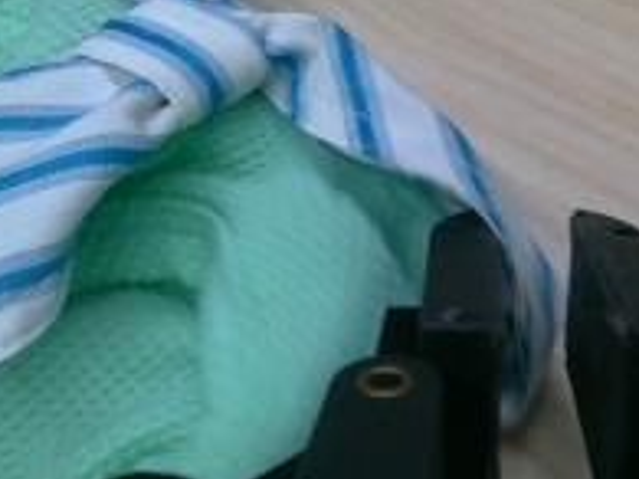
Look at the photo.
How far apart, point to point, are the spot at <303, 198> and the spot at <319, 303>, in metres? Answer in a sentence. From the spot at <303, 198> to the spot at <319, 303> it is 0.015 metres.
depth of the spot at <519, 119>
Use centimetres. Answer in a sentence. From where the picture was taken, the spot at <519, 119> is about 14.3 centimetres away.
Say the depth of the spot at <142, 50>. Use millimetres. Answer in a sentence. The spot at <142, 50> appears at a camera distance of 96 millimetres.
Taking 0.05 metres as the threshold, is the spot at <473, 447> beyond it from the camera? yes
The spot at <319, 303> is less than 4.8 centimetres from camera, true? no
